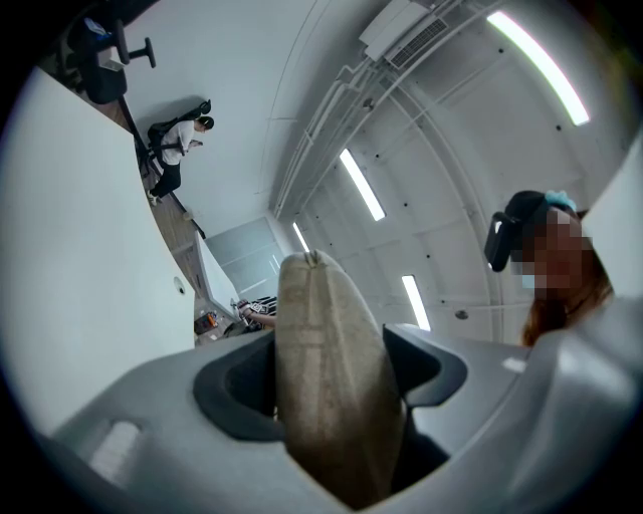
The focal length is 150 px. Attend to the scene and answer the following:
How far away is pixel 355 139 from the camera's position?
2502mm

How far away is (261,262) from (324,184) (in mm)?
3027

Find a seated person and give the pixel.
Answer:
[180, 142]

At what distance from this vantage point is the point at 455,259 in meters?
2.008

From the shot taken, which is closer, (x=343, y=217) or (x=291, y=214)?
(x=343, y=217)

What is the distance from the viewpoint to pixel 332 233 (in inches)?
178.60

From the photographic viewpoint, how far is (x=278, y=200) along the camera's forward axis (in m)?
4.319

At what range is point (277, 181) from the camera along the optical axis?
377.5cm

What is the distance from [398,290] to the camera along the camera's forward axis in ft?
10.870

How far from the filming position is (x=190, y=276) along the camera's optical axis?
1.954 metres

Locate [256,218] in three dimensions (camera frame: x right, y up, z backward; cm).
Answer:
(-244.7, 121.2, -480.1)

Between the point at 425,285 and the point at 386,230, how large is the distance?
1358 mm

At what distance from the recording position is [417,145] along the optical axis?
174.4cm

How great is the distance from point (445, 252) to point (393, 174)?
62.10 inches

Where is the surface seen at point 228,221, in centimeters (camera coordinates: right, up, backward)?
(-302.9, 98.6, -405.0)

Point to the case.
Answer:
(328,392)

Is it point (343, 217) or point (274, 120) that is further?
point (343, 217)

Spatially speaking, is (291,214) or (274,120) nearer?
(274,120)

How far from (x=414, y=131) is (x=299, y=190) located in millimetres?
3412
